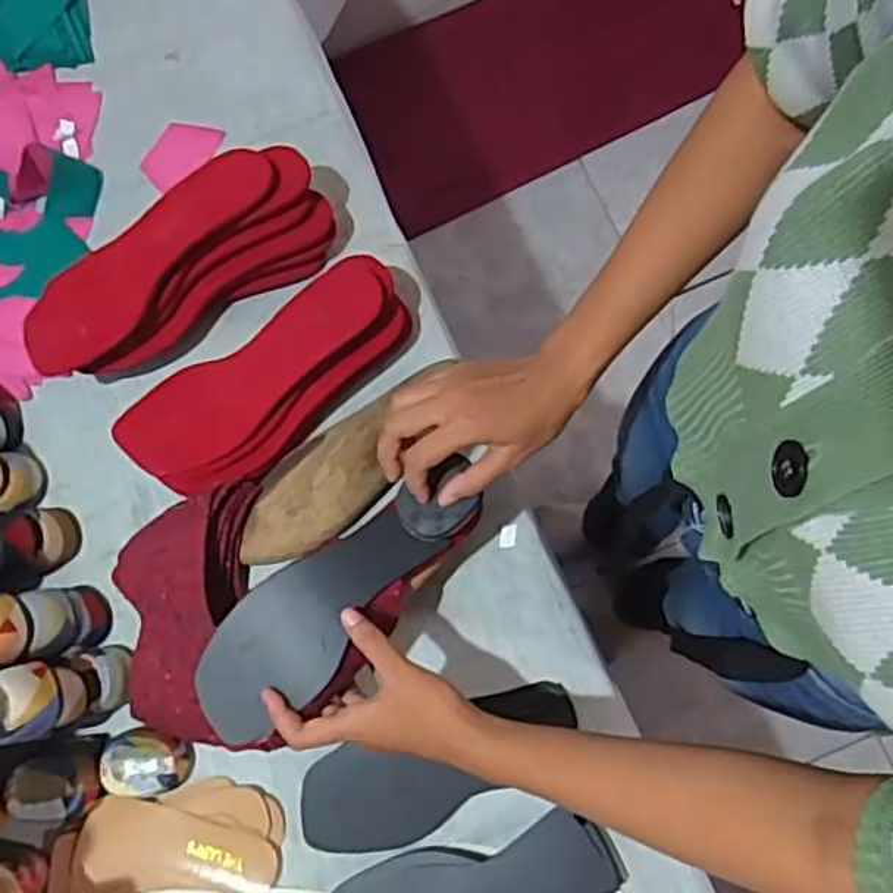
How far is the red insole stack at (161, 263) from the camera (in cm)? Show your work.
Endpoints: (31, 362), (323, 195)
True size ≈ 28.2 cm
Size in the image = √((323 − 31)² + (362 − 195)²) = 336 px
Focal length ≈ 820 px
Depth = focal length × true size ÷ size in the image = 820 × 28.2 ÷ 336 = 68.8 cm
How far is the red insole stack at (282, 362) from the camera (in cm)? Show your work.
Endpoints: (136, 464), (396, 285)
True size ≈ 25.8 cm
Size in the image = √((396 − 136)² + (464 − 285)²) = 316 px
Depth = focal length × true size ÷ size in the image = 820 × 25.8 ÷ 316 = 66.9 cm
